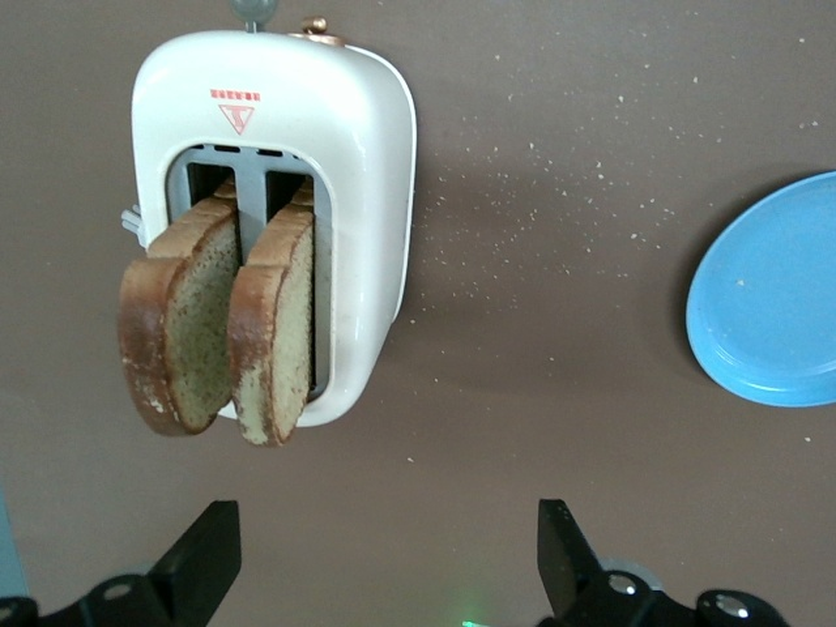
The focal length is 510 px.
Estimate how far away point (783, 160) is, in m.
0.373
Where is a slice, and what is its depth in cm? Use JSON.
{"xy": [175, 290], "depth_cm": 21.8}
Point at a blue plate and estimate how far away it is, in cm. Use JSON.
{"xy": [762, 299], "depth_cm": 41.2}
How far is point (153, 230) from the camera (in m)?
0.273
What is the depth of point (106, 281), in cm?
47.0
